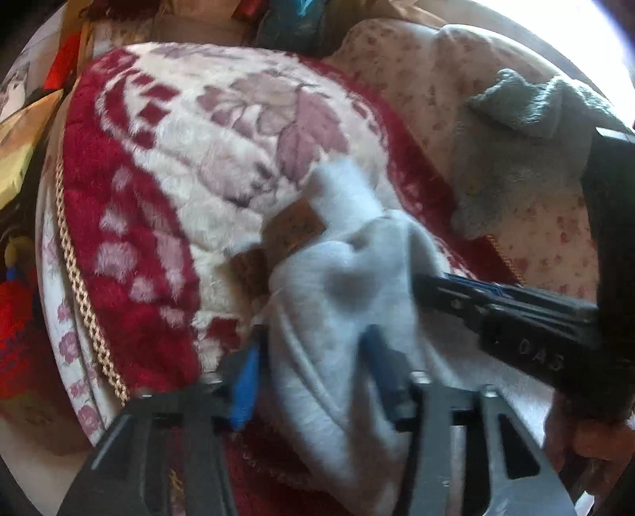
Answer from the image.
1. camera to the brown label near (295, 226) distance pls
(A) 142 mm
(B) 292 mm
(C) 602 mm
A
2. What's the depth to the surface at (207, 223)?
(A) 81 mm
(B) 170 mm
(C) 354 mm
B
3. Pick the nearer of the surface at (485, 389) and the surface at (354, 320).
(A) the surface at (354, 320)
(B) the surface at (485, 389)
B
